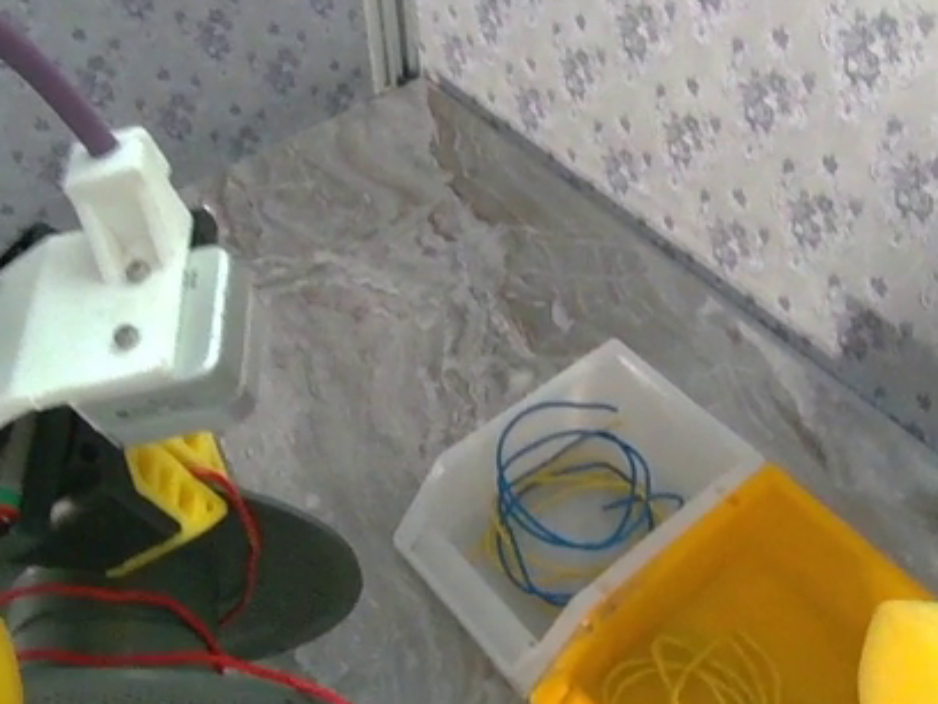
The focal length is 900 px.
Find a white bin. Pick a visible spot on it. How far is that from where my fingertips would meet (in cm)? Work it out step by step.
Where the fingertips would meet: at (440, 651), depth ≈ 9.3 cm
White bin: at (700, 461), depth ≈ 52.9 cm
Forward = object depth - fingertip depth = 52.9 - 9.3 = 43.6 cm
Right of the fingertips ≈ 15.8 cm
Down from the fingertips ≈ 5.3 cm
Straight-line distance = sqrt(forward^2 + right^2 + down^2) = sqrt(43.6^2 + 15.8^2 + 5.3^2) = 46.7 cm
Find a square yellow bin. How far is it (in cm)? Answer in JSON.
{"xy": [736, 633], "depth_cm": 50.9}
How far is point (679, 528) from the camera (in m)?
0.479
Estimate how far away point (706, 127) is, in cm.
64.5
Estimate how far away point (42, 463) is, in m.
0.233
